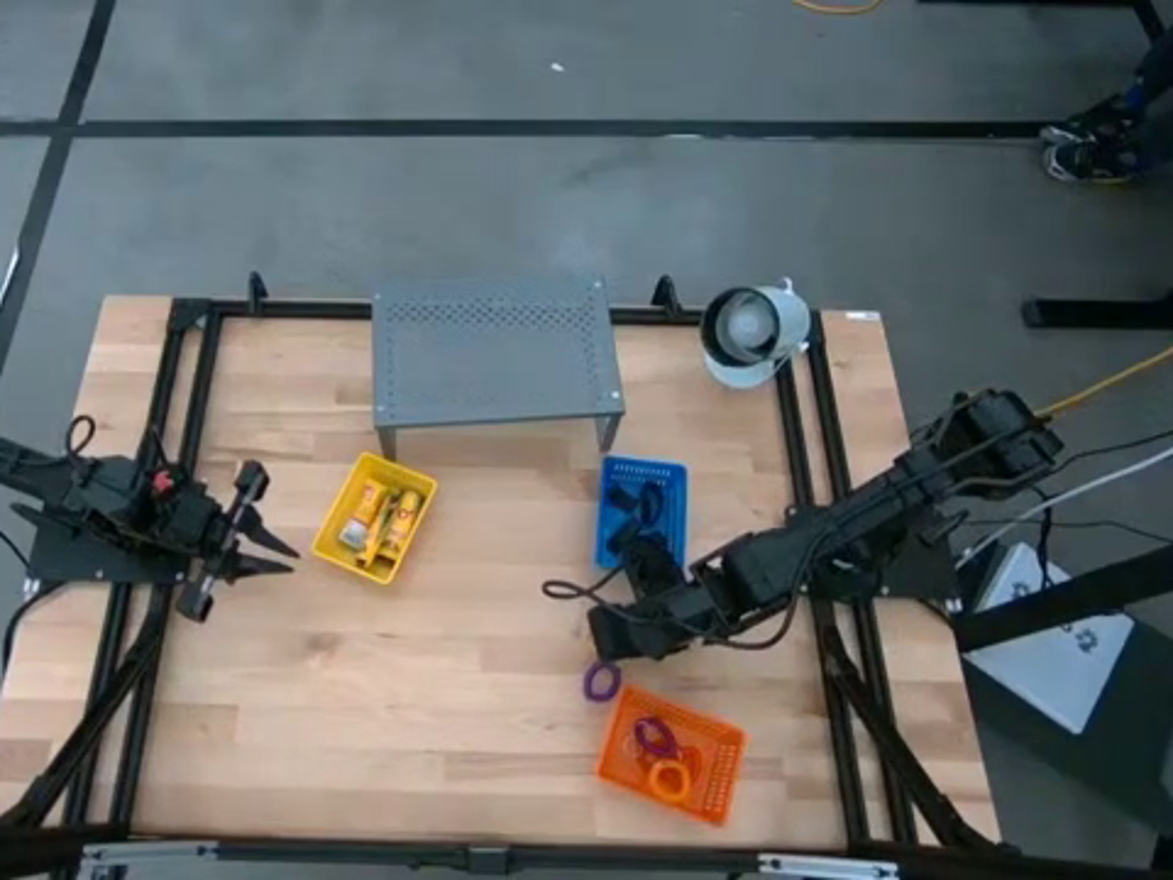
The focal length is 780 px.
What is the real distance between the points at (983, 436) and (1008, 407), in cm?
3.2
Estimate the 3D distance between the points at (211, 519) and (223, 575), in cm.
6.3
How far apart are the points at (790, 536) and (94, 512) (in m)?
0.721
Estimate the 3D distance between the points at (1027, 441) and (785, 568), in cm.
23.1
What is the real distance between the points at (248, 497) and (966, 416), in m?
0.731
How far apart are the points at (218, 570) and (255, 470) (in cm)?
11.6
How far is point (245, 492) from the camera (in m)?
0.887
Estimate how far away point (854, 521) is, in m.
0.714
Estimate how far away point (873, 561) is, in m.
0.915
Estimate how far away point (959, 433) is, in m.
0.713
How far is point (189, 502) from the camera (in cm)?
80.1
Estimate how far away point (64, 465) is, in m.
0.883
